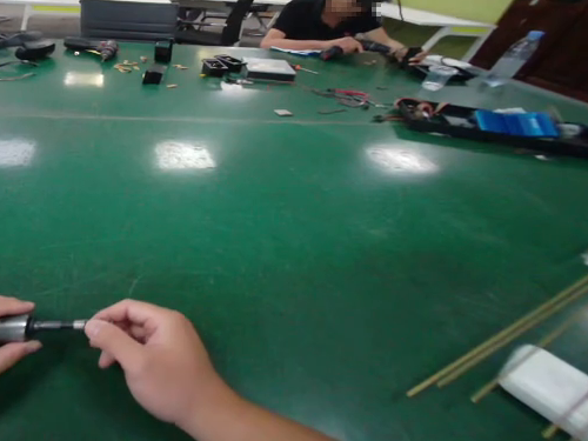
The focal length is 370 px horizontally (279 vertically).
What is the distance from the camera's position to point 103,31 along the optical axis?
45.64 inches

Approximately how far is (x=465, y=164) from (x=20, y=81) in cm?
107.5

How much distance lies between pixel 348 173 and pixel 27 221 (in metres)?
0.564

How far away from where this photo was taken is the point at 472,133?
101.9 cm

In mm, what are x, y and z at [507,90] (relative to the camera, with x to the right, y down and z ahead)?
(677, -588, 1448)

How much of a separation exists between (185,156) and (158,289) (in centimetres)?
33.5

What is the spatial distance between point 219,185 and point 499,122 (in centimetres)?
76.6

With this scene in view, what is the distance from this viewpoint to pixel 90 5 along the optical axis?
3.576ft

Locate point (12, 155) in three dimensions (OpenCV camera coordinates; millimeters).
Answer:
(-468, -127, 508)

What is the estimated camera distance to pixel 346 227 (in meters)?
0.625

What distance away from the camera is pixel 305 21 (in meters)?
1.543

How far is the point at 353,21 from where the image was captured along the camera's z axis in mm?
1559

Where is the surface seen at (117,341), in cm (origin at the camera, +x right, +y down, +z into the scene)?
(-13.8, 12.9, 30.4)

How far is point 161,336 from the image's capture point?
0.324m

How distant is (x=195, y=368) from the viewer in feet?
1.057

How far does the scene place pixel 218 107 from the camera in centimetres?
86.1

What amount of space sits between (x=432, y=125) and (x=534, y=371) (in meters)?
0.718
